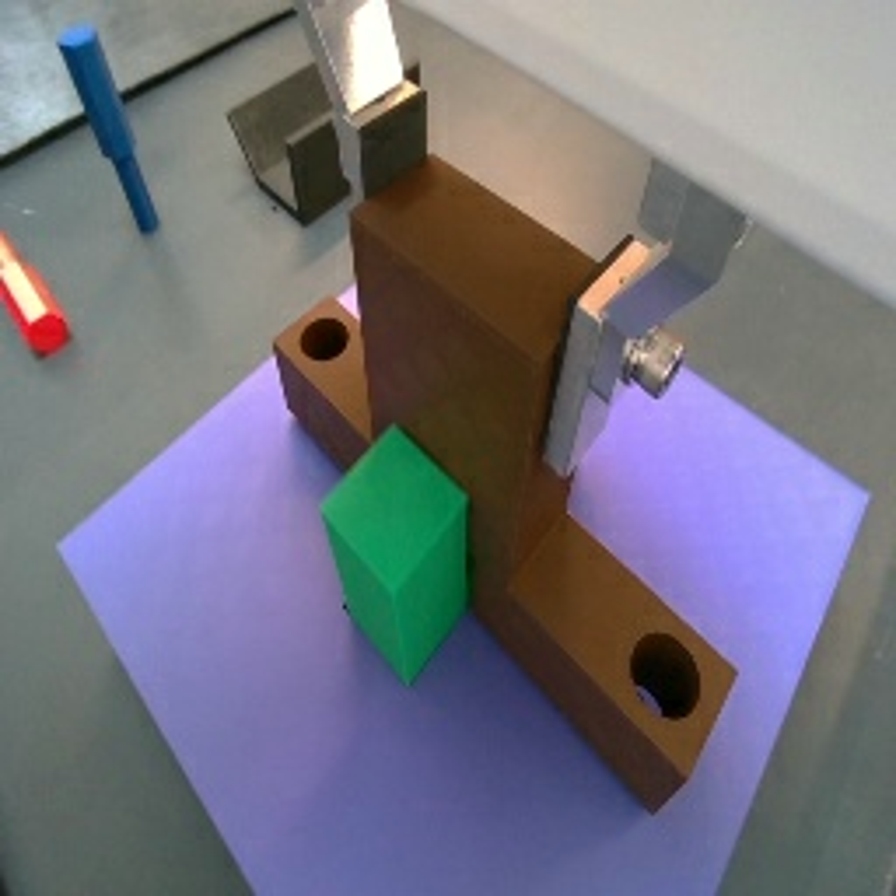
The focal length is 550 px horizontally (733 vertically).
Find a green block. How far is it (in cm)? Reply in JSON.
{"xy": [397, 547], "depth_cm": 15.0}
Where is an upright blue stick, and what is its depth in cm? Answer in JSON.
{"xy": [113, 134], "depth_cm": 35.1}
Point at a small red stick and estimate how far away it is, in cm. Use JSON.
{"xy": [29, 299], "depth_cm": 33.5}
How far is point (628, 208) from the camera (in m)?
0.400
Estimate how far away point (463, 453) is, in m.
0.155
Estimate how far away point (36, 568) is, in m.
0.271
